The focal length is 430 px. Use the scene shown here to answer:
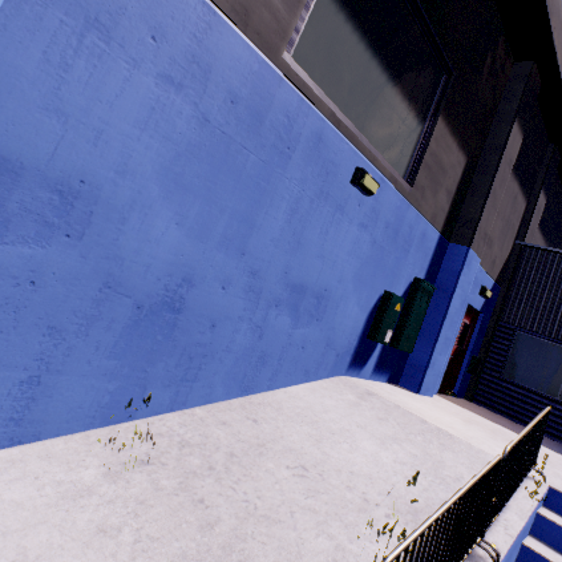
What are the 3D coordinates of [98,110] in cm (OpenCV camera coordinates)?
(-161, -154, 385)

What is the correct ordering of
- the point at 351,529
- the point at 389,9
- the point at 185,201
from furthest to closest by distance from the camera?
the point at 389,9, the point at 185,201, the point at 351,529

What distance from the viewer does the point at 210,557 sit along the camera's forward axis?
11.4 ft

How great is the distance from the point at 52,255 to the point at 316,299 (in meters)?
3.86

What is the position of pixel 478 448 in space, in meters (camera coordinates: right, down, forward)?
(2.89, 2.39, 6.15)

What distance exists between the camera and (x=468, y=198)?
9.70m

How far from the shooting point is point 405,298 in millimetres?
8908

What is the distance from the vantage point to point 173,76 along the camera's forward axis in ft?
13.7

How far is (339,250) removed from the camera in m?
6.84

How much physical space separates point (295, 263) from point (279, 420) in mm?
2118

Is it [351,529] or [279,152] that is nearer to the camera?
[351,529]

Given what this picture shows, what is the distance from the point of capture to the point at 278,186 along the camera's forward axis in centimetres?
555

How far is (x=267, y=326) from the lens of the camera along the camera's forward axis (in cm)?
617

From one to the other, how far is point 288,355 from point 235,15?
15.2 ft

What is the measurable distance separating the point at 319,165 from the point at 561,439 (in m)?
10.2

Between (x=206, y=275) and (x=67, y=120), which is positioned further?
(x=206, y=275)

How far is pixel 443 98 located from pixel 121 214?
675cm

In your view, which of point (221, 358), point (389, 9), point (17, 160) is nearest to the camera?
point (17, 160)

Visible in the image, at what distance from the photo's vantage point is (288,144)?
5.46 meters

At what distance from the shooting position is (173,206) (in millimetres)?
4620

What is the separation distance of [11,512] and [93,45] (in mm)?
3747

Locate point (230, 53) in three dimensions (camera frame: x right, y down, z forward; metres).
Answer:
(-0.54, -2.51, 4.52)

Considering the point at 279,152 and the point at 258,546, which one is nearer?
the point at 258,546
